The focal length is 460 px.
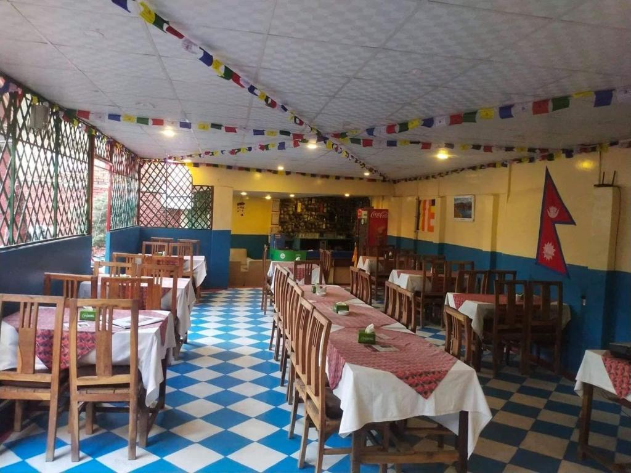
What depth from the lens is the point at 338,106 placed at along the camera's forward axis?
365cm

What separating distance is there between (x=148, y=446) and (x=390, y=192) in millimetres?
8081

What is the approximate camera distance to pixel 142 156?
25.1 feet

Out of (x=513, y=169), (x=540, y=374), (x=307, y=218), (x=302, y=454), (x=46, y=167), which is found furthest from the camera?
(x=307, y=218)

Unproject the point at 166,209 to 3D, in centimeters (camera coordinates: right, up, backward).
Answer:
(-267, 49, -817)

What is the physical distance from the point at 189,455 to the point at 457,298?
3.15m

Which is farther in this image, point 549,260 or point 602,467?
point 549,260

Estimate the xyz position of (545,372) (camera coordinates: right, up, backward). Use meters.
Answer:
(2.29, -1.36, -4.58)

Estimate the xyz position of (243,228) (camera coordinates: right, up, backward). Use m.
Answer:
(-1.97, 0.23, -12.58)

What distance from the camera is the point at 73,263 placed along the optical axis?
4.28 meters

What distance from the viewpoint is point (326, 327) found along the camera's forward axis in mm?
2354

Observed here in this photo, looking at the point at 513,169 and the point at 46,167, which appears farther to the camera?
the point at 513,169

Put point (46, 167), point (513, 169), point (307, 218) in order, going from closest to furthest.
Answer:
1. point (46, 167)
2. point (513, 169)
3. point (307, 218)

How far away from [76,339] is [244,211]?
10.2m

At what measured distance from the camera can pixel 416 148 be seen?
17.6ft

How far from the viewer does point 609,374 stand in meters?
2.69

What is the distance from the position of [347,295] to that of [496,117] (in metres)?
1.98

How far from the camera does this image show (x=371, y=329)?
109 inches

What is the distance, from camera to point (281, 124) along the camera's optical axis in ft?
14.6

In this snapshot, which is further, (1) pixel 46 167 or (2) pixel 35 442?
(1) pixel 46 167

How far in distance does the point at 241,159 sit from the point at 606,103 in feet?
17.8

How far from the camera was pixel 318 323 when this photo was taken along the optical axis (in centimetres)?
252

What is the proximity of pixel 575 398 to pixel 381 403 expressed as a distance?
2630mm
